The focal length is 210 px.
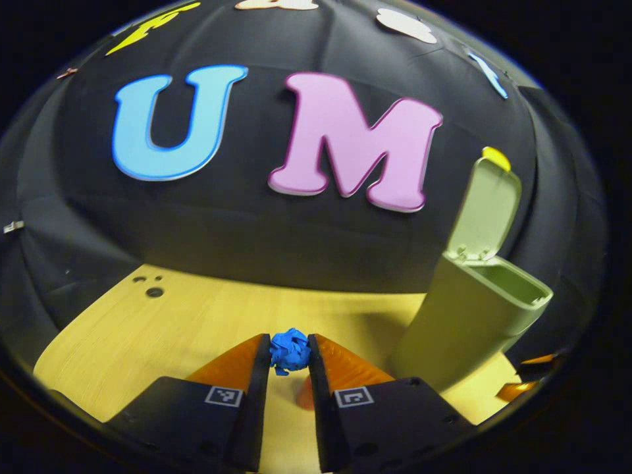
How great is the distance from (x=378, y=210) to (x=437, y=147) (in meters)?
0.24

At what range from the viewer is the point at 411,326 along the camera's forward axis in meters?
0.34

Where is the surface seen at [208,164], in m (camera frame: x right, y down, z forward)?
(-0.228, -0.184, 0.391)

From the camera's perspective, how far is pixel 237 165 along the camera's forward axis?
15.95 inches

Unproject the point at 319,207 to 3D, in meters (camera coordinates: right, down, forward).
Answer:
(0.009, -0.075, 0.471)

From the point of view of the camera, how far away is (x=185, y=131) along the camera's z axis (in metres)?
0.34

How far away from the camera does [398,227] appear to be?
1.641 ft

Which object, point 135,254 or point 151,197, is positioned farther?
point 135,254

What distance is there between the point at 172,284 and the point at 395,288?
0.67 metres

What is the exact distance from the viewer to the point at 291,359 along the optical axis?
0.11 meters

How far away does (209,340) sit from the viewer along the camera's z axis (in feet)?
1.12

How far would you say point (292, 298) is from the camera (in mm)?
560

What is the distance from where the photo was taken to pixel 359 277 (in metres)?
0.58

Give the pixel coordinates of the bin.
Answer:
[467,322]

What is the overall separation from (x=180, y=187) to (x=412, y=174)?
21.27 inches

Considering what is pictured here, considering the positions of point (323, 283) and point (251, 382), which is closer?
point (251, 382)

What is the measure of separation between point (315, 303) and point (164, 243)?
1.525ft

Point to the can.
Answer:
(304, 395)
